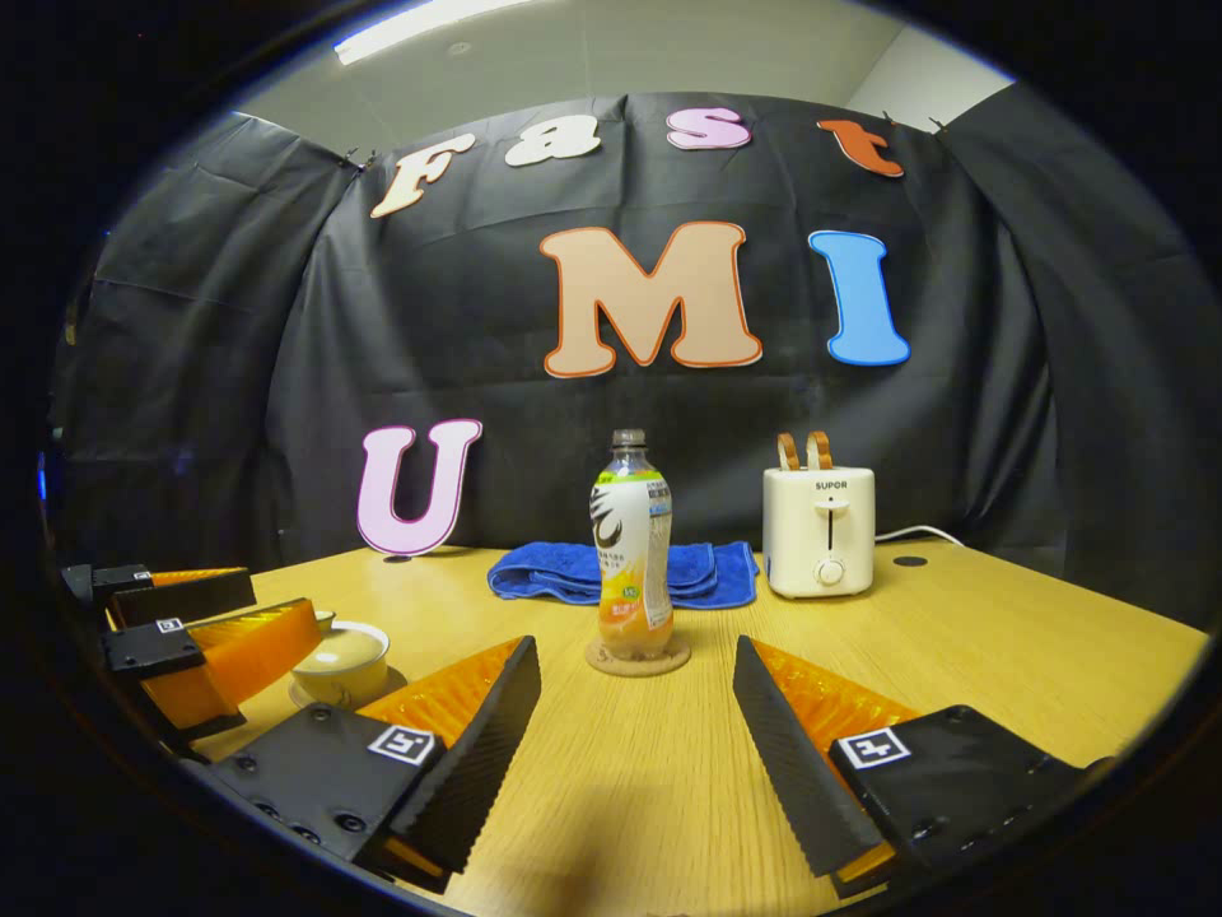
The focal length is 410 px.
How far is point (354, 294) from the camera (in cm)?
69.6
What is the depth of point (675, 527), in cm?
69.0
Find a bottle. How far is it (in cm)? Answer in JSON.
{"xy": [632, 511], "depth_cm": 30.8}
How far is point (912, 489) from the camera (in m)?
0.658
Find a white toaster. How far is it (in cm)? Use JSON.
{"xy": [819, 501], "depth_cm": 43.1}
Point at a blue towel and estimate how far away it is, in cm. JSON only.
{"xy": [547, 568], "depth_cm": 50.5}
